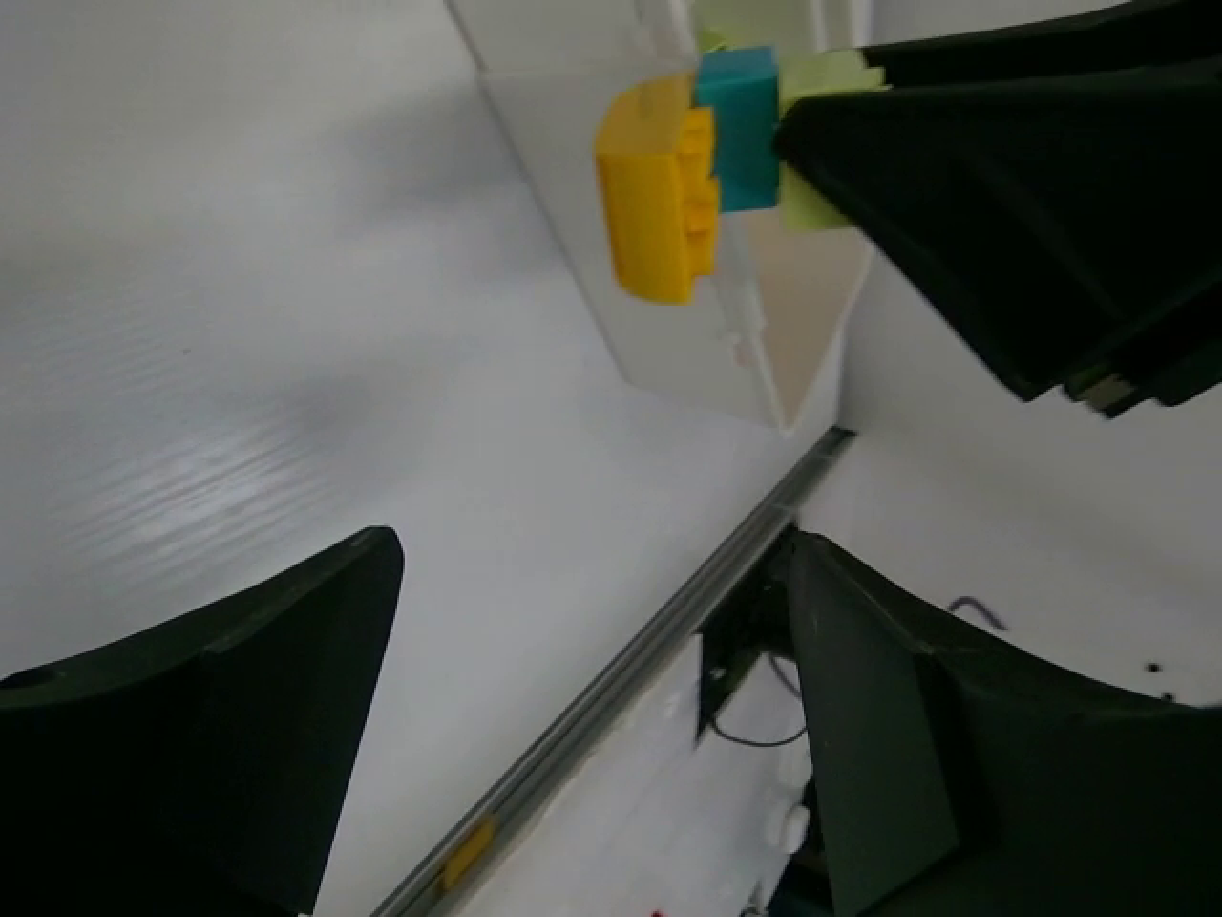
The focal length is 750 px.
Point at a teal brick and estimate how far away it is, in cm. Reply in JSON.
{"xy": [736, 81], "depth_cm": 17.1}
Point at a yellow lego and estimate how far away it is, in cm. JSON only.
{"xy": [655, 142], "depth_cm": 14.7}
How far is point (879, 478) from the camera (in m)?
0.84
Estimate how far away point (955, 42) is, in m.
0.17
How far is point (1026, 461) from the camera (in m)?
0.75
